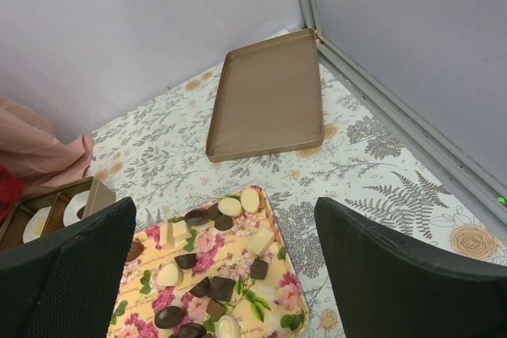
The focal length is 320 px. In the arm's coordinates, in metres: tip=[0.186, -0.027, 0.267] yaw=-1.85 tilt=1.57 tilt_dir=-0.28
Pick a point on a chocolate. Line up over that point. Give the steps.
Chocolate: at (221, 288)
Spot straight below the gripper: (317, 328)
Offset right in the image ≈ -0.106 m
Offset up in the image ≈ 0.050 m
Image right, in the arm's axes = (cos(yaw), sin(yaw)) = (cos(-1.85), sin(-1.85)) = (-0.276, -0.961)
Image up, in the arm's axes = (-sin(yaw), cos(yaw)) = (0.961, -0.276)
Move = offset right * image right + offset up * image up = -0.106 * (-0.276, -0.961) + 0.050 * (0.961, -0.276) = (0.077, 0.088) m
New position = tip + move = (0.186, -0.027) + (0.077, 0.088) = (0.263, 0.061) m
Length of the move = sqrt(0.077^2 + 0.088^2) = 0.117 m
Lined up to begin with (within 0.02 m)? 0.117 >= 0.02, so no
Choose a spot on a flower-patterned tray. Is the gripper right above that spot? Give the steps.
Flower-patterned tray: at (268, 309)
Spot straight below the gripper: (317, 328)
Offset right in the image ≈ -0.052 m
Offset up in the image ≈ 0.025 m
Image right, in the arm's axes = (cos(yaw), sin(yaw)) = (cos(-1.85), sin(-1.85)) = (-0.276, -0.961)
Image up, in the arm's axes = (-sin(yaw), cos(yaw)) = (0.961, -0.276)
Move = offset right * image right + offset up * image up = -0.052 * (-0.276, -0.961) + 0.025 * (0.961, -0.276) = (0.038, 0.043) m
New position = tip + move = (0.186, -0.027) + (0.038, 0.043) = (0.224, 0.016) m
Length of the move = sqrt(0.038^2 + 0.043^2) = 0.057 m
Lined up (within 0.02 m)? 0.057 >= 0.02, so no
